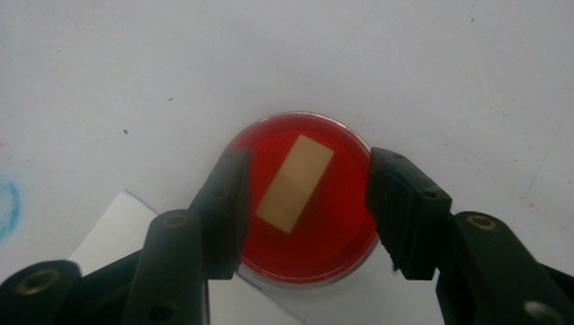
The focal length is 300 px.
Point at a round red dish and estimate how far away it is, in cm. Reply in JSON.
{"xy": [336, 215], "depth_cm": 13.0}
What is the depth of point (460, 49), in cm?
16.7
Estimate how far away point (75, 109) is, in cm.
15.9
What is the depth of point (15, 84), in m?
0.163
